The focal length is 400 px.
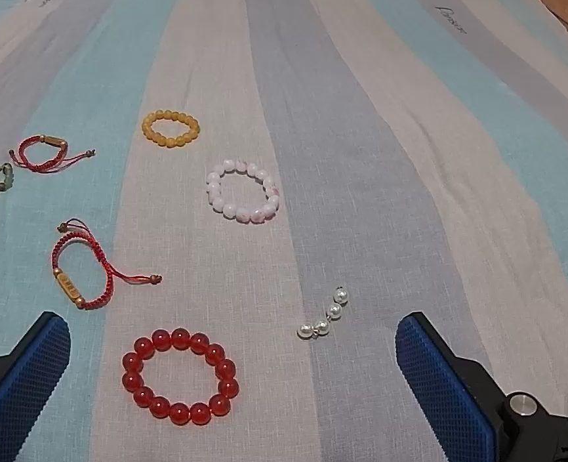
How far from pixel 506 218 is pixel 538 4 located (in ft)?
3.43

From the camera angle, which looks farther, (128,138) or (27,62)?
(27,62)

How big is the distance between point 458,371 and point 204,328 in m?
0.22

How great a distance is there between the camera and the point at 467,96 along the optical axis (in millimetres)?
543

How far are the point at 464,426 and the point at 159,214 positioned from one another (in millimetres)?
309

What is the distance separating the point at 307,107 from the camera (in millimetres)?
475

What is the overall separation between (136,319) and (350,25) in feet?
2.13

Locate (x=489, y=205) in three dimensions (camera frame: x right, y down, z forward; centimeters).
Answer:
(22.0, -2.4, 39.1)

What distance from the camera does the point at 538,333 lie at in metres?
0.30

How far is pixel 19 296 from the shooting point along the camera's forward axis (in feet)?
0.89

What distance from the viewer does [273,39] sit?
0.61m

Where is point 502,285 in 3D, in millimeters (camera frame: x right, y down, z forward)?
(199, 51, 328)

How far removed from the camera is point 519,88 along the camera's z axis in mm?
594

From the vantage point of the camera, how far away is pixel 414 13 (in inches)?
30.79

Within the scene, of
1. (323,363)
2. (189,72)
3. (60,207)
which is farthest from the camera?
(189,72)

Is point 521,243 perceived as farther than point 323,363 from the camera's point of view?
Yes

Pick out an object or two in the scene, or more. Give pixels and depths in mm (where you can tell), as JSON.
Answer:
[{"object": "red bead bracelet", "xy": [181, 377]}, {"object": "bed", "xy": [358, 107], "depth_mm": 485}]

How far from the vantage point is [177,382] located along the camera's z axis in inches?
9.89
